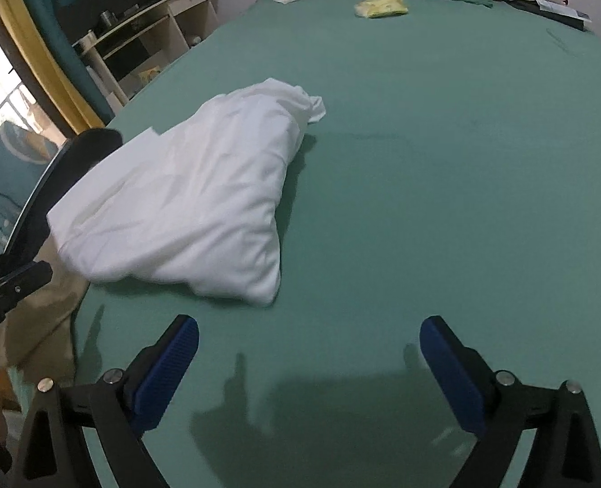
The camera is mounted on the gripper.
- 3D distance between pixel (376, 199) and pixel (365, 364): 116 mm.
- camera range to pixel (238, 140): 172 mm.
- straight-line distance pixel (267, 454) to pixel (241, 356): 66 mm.
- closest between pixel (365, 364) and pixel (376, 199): Pixel (365, 364).
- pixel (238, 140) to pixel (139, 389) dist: 155 mm.
